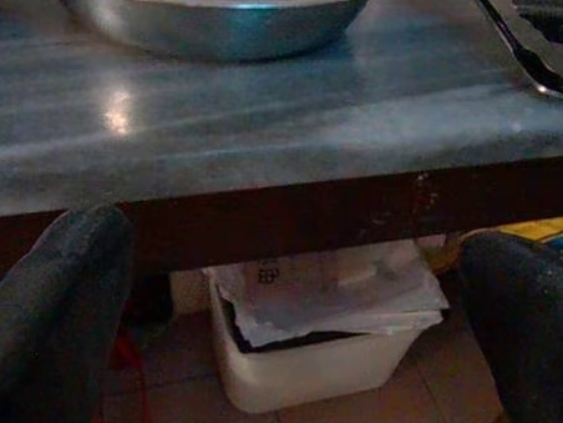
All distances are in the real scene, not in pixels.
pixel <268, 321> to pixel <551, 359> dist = 588 mm
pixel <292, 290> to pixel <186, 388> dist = 308 mm
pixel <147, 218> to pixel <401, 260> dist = 627 mm
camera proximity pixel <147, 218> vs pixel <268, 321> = pixel <147, 218>
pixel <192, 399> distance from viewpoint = 837 mm
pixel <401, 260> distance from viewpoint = 750 mm
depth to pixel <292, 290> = 686 mm
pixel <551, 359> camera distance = 73 mm
